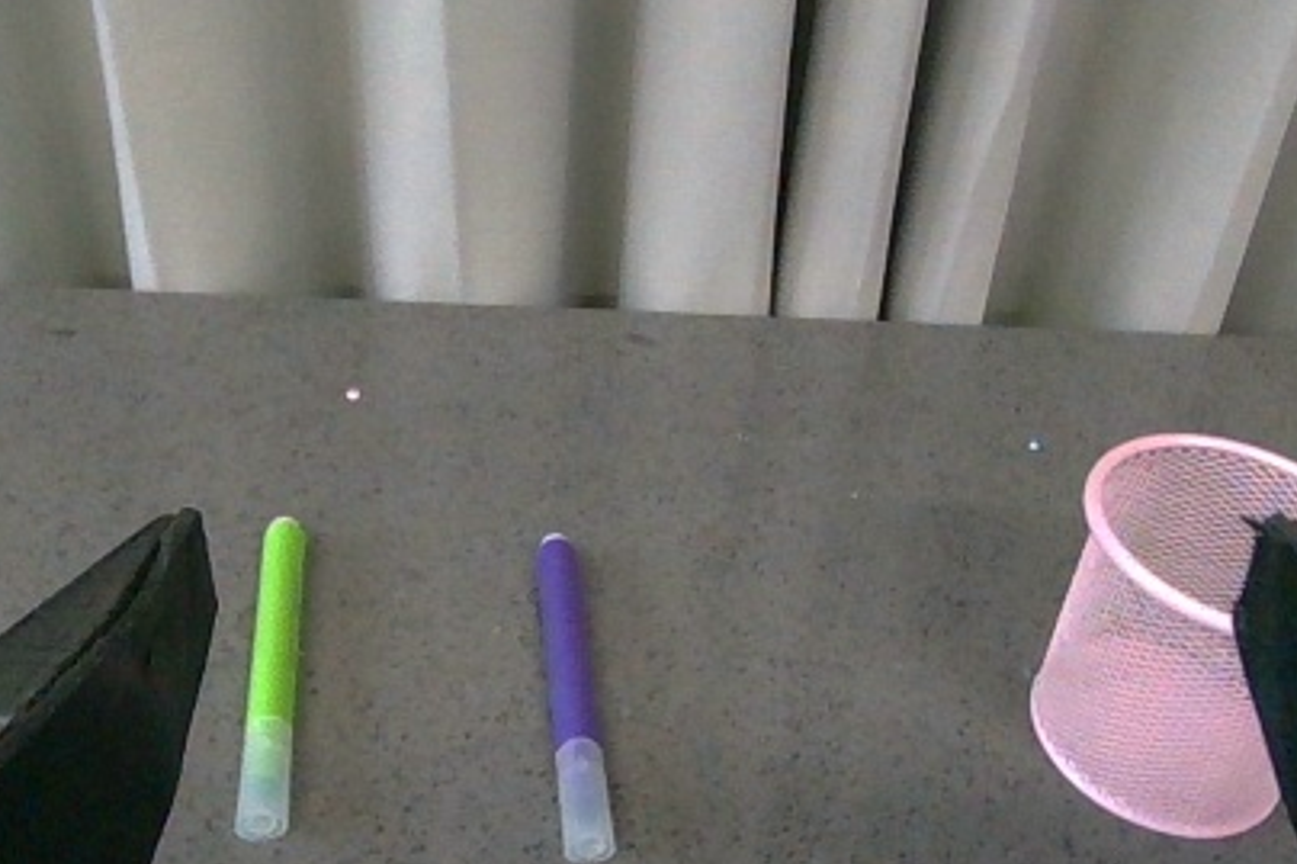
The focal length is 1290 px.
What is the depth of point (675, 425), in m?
0.582
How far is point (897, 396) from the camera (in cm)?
61.1
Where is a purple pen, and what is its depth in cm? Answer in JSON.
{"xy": [563, 602], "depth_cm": 46.7}
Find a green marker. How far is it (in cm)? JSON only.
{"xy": [277, 634], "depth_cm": 44.7}
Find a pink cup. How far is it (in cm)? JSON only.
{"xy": [1141, 698], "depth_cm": 38.7}
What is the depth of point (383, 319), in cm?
64.8
